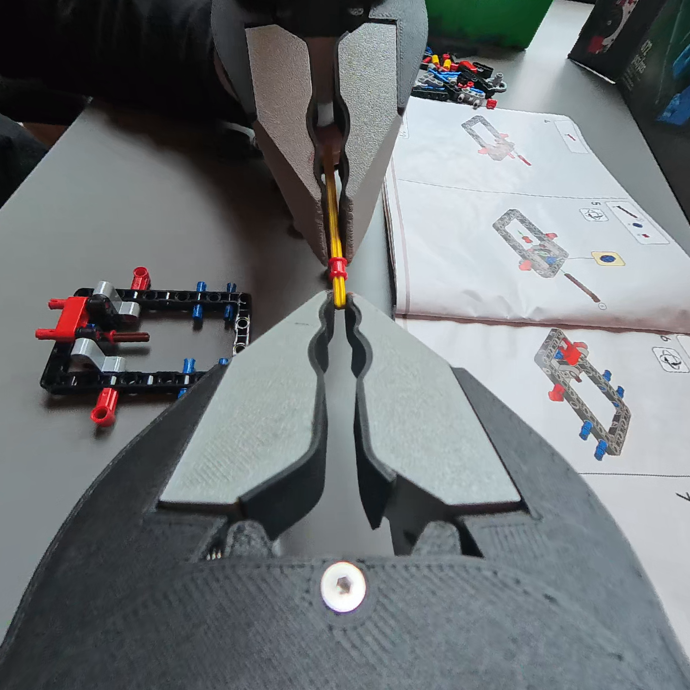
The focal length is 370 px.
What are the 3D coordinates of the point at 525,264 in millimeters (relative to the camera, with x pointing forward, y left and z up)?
(239, -116, 53)

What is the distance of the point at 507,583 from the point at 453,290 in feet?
0.593

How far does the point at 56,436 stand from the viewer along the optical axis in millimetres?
162

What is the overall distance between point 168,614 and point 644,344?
26.3 cm

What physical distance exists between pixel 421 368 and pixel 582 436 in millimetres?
137

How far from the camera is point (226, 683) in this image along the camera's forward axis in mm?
43

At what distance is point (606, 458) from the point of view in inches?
7.11

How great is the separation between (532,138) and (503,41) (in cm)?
20.3

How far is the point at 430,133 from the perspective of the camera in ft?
1.049

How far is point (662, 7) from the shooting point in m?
0.361

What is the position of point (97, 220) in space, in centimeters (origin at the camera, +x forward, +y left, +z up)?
(22.8, 15.5, 7.9)

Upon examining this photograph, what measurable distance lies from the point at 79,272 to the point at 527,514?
0.787 feet

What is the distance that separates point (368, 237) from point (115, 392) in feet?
0.562

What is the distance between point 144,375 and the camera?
0.172 metres

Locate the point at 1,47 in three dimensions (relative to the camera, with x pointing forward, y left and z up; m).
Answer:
(0.260, 0.251, 0.218)

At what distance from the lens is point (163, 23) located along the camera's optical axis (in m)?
0.240

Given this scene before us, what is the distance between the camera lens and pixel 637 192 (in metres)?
0.307

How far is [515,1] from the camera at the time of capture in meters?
0.398
